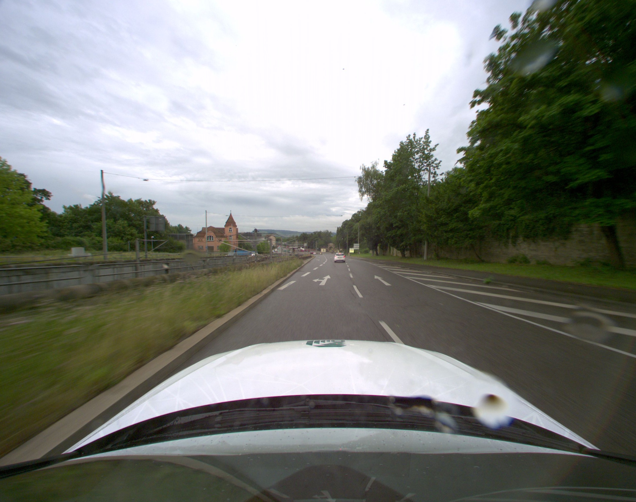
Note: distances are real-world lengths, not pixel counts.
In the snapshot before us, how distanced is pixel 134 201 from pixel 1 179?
4697cm

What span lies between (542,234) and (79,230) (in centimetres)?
7646

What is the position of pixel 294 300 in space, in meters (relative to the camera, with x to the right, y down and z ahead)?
(-0.91, 1.64, 7.67)

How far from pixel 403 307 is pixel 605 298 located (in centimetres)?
574

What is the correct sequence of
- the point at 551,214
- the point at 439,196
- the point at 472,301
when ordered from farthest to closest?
1. the point at 439,196
2. the point at 551,214
3. the point at 472,301

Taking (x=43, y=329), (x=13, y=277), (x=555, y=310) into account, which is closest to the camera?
(x=43, y=329)

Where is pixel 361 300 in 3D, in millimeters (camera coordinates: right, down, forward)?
(1251, 1604, 7642)

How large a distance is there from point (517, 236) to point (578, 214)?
8740 millimetres

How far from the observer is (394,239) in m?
38.4

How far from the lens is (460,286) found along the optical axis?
10.5 metres

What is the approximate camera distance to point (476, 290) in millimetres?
9271

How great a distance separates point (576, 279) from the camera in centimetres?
990

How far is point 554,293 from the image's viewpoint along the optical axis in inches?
313

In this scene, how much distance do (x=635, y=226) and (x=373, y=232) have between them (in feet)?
136

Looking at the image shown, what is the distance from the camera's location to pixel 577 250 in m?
14.1

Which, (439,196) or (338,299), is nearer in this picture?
(338,299)

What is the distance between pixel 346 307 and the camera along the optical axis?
6605 mm

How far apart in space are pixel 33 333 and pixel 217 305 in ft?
9.78

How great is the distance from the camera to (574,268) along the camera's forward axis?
526 inches

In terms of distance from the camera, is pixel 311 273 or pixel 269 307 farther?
pixel 311 273

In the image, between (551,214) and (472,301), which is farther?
(551,214)

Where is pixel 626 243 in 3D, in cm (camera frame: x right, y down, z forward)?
(1515, -31, 1185)

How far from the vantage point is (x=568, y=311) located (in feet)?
19.4
